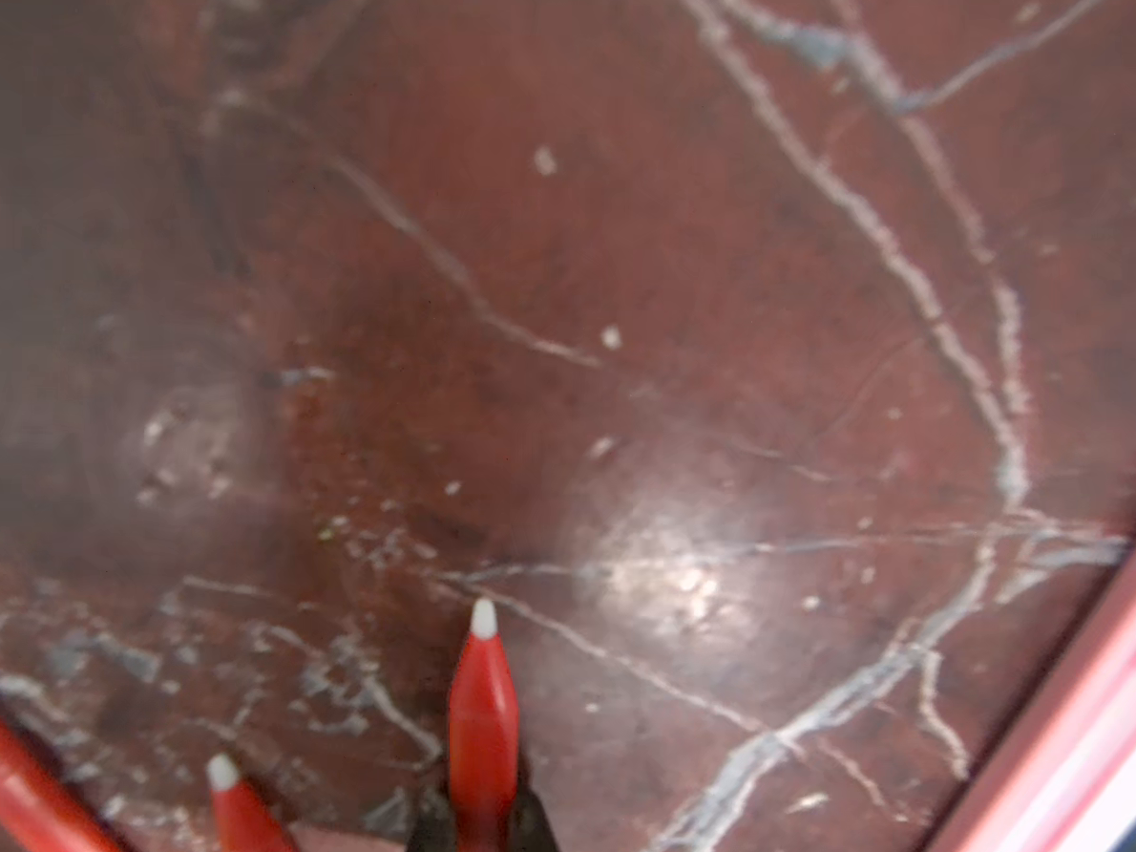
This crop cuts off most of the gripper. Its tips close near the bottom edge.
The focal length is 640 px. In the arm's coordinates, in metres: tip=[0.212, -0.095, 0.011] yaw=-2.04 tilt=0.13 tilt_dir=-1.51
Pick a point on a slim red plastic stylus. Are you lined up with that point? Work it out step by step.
Slim red plastic stylus: pixel (481, 707)
Where the gripper would land: (479, 815)
Error right in the picture ≈ 0.000 m
Error up in the picture ≈ 0.022 m
Picture right, in the arm's axes = (cos(yaw), sin(yaw)) = (cos(-2.04), sin(-2.04)) = (-0.452, -0.892)
Picture up, in the arm's axes = (-sin(yaw), cos(yaw)) = (0.892, -0.452)
Move = error right × picture right + error up × picture up = 0.000 × (-0.452, -0.892) + 0.022 × (0.892, -0.452) = (0.020, -0.010) m
Target = tip + move = (0.212, -0.095) + (0.020, -0.010) = (0.232, -0.105) m
Length of the move = √(0.020² + (-0.010)²) = 0.022 m
Lined up (within 0.02 m)? 0.022 ≥ 0.02, so no
